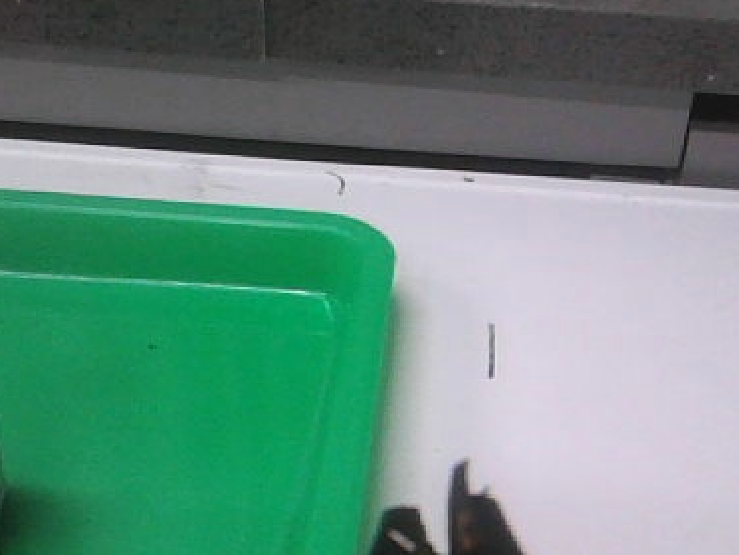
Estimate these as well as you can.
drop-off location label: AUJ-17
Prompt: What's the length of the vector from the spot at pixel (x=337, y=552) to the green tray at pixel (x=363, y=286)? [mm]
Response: Close to 137 millimeters.

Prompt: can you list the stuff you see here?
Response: green tray, white surface, dark gripper tips, small dark marks

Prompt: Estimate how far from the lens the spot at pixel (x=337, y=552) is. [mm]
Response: Roughly 270 millimeters.

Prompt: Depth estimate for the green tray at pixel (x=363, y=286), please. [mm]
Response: Estimated at 386 millimeters.

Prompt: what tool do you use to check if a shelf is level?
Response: a spirit level

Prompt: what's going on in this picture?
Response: a dark gripper is reaching in over a white surface, next to a green tray that looks mostly empty.

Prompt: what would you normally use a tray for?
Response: it's for holding or carrying things together.

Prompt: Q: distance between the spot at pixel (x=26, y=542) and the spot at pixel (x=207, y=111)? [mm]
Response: That's roughly 296 millimeters.

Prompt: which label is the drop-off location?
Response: the drop-off location is AUJ-17.

